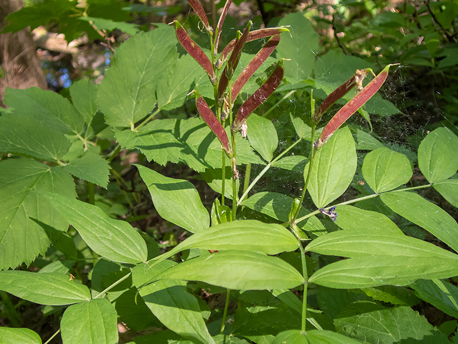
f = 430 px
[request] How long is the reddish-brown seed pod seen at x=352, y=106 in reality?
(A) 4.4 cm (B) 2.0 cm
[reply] A
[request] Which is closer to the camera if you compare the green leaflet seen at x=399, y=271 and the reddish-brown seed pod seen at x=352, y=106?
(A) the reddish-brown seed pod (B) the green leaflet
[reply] B
